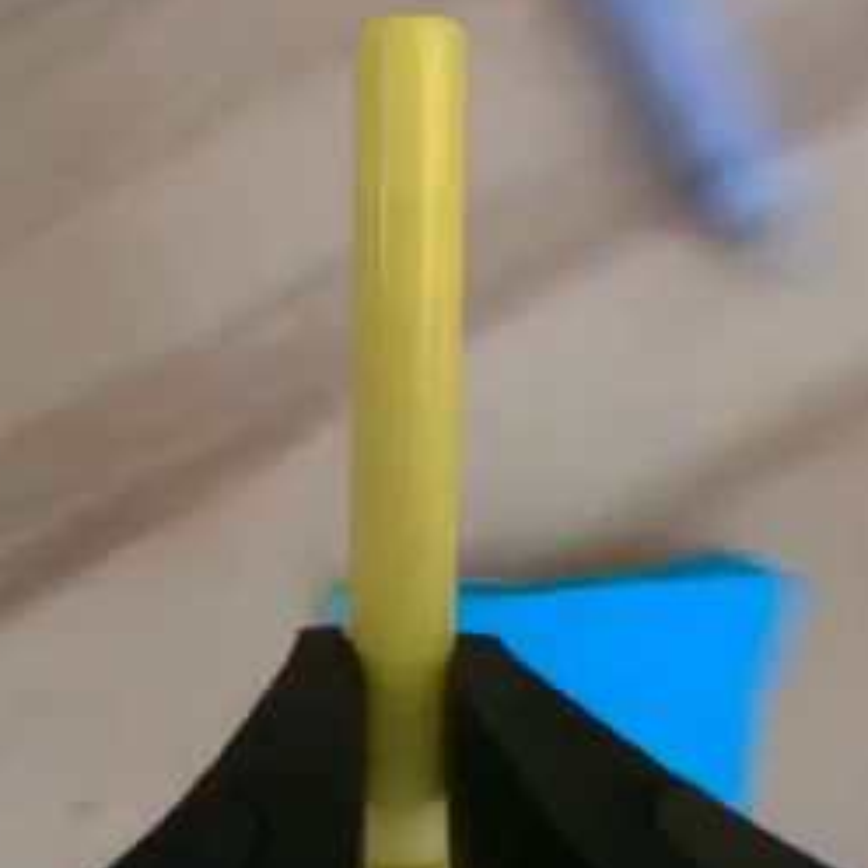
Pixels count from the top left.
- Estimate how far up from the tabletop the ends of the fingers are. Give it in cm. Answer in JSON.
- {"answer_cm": 6.7}
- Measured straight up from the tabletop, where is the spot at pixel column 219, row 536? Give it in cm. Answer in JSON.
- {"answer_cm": 0.0}
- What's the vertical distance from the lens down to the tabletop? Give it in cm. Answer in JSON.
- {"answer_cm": 16.6}
